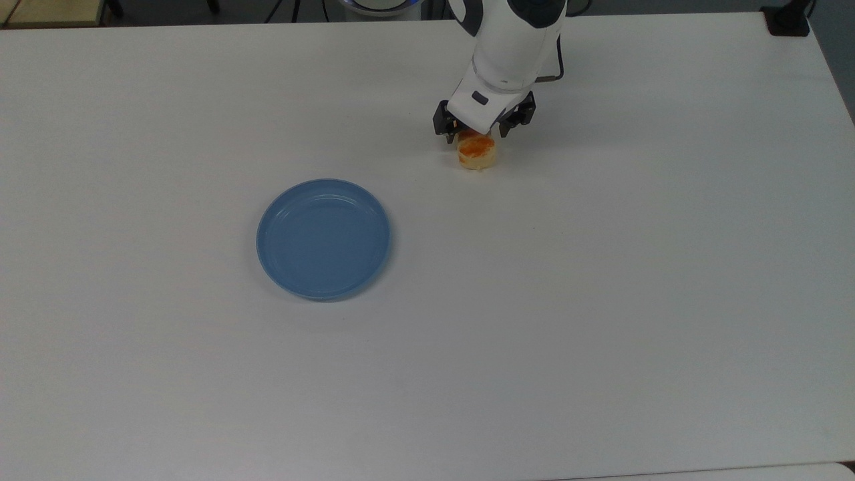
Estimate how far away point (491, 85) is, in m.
0.74
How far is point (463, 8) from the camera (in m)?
0.69
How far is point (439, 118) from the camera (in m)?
0.88
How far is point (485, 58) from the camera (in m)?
0.72
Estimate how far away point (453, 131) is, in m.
0.91
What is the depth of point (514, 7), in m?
0.63
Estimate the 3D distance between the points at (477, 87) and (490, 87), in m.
0.02
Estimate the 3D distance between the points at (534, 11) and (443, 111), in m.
0.26
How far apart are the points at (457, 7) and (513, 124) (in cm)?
25.4
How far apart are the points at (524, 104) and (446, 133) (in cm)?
12.5
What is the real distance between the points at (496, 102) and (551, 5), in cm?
14.9
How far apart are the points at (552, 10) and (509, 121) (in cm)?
27.5
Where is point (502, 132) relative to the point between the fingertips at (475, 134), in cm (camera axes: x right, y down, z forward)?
4.3, -0.3, 0.1
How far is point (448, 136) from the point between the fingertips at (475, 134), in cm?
5.3
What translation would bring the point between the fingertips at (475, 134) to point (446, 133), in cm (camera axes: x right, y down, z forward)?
-4.9, 0.6, -4.4
